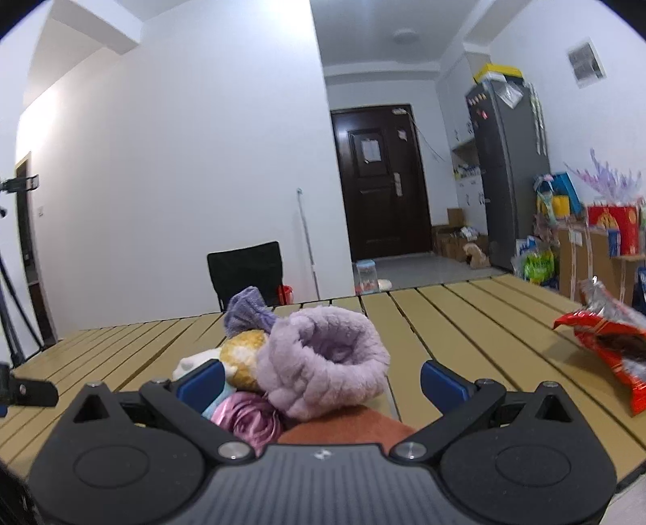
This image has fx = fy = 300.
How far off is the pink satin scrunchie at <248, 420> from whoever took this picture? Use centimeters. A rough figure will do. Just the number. 19
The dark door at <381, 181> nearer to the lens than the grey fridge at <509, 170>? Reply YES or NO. NO
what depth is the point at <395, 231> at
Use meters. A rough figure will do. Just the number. 3.91
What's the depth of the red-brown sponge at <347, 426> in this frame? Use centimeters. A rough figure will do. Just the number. 18
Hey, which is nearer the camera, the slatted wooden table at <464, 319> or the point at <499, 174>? slatted wooden table at <464, 319>
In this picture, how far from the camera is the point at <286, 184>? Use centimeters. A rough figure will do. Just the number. 167
